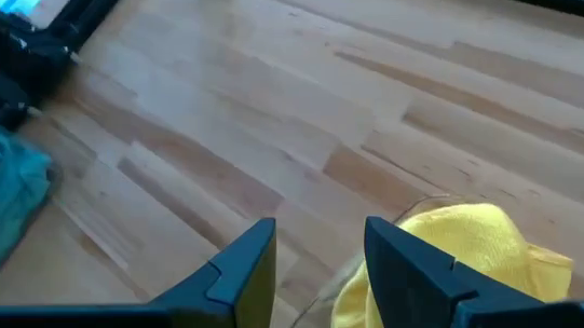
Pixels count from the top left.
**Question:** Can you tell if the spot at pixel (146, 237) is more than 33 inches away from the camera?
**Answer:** No

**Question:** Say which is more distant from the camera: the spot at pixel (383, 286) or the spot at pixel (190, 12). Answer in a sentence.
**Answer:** The spot at pixel (190, 12) is the more distant one.

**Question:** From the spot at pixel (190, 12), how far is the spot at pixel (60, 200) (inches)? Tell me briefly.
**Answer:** Looks like 13 inches.

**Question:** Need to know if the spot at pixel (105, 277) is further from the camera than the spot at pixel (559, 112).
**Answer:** Yes

